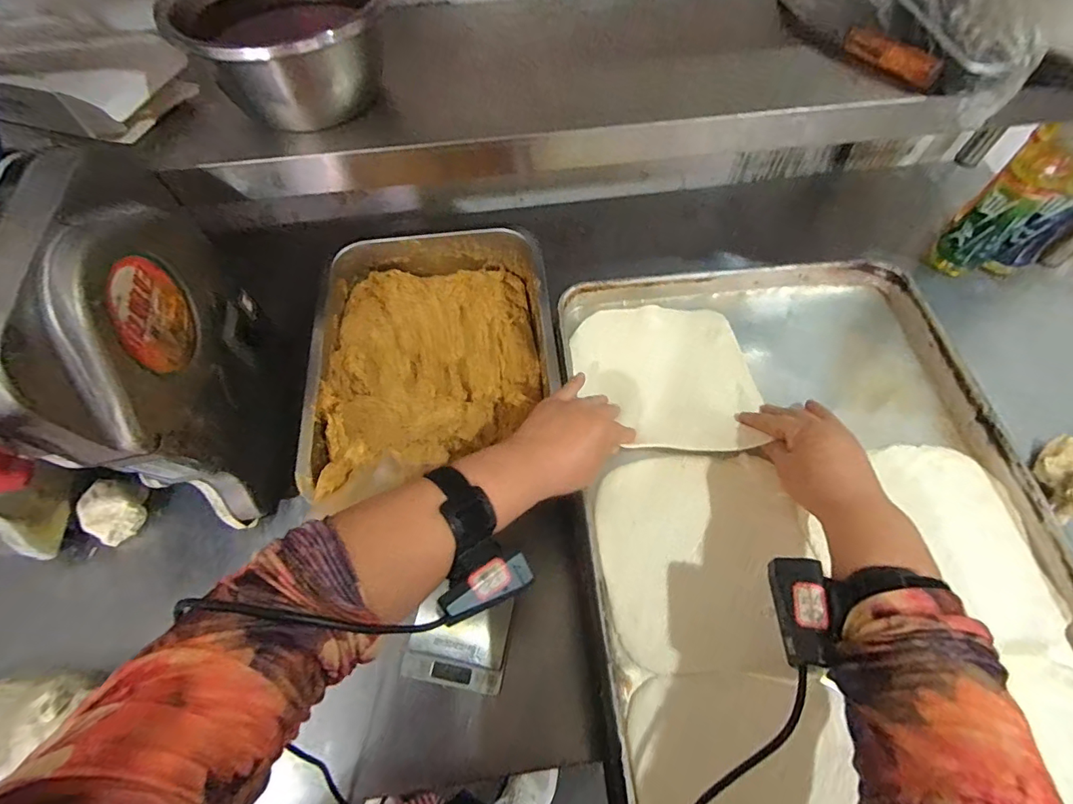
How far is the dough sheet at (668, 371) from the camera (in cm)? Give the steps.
Edges: (582, 392), (760, 393)
Physical span ≈ 18.8 cm
Span in pixels = √((760 − 582)² + (393 − 392)²) = 178 px
Focal length ≈ 490 px
Depth = focal length × physical span ÷ span in pixels = 490 × 18.8 ÷ 178 = 51.8 cm
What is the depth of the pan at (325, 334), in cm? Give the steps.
Edges: (529, 235), (300, 495)
Physical span ≈ 39.3 cm
Span in pixels = √((529 − 300)² + (495 − 235)²) = 346 px
Depth = focal length × physical span ÷ span in pixels = 490 × 39.3 ÷ 346 = 55.7 cm
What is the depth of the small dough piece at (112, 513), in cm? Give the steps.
Edges: (75, 513), (148, 513)
Physical span ≈ 8.6 cm
Span in pixels = 148 − 75 = 73 px
Depth = focal length × physical span ÷ span in pixels = 490 × 8.6 ÷ 73 = 57.7 cm
